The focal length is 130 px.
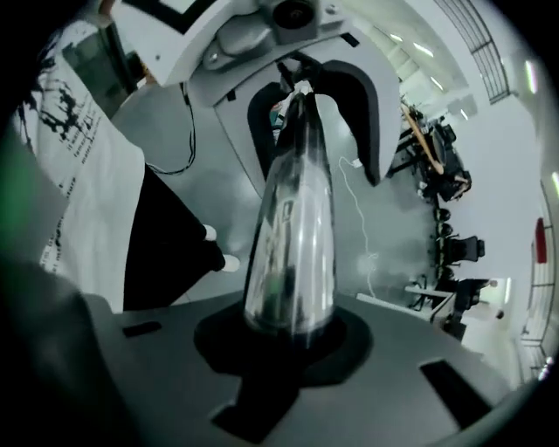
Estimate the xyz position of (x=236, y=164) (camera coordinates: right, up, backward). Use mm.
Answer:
(-415, 493, -1041)

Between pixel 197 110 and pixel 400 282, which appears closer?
pixel 197 110

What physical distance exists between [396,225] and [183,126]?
2.808 meters

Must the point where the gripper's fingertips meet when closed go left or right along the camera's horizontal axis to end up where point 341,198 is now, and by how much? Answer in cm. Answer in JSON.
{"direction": "right", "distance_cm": 59.4}

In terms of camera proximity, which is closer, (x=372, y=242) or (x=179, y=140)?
(x=179, y=140)

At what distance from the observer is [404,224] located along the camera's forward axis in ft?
5.243

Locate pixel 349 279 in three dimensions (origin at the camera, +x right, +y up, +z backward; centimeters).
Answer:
(62.8, -55.9, -114.6)

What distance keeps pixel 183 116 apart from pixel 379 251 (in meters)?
2.619

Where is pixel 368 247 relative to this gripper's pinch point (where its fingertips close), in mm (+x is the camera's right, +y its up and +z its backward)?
(907, -222, -1174)

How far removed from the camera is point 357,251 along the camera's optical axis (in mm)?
1231

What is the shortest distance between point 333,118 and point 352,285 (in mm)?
2162

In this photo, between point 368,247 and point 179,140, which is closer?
point 179,140

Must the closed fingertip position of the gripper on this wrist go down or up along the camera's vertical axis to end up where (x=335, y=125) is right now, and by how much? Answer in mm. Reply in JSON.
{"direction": "up", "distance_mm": 1397}

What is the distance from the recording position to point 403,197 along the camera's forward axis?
5.657 feet

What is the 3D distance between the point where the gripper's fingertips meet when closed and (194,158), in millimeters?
1294

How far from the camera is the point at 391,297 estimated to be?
1.282m

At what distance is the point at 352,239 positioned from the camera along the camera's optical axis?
1236mm

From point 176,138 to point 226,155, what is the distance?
0.562m

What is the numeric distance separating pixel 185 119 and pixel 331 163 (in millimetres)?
1628

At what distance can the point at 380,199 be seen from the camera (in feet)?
4.889

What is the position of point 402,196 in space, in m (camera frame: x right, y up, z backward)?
(1.899, 0.410, -1.707)

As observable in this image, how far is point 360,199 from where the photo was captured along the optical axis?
136.9 centimetres

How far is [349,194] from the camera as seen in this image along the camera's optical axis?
1330 millimetres

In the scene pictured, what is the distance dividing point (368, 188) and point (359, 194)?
21.6cm

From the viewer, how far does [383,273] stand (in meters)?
1.291
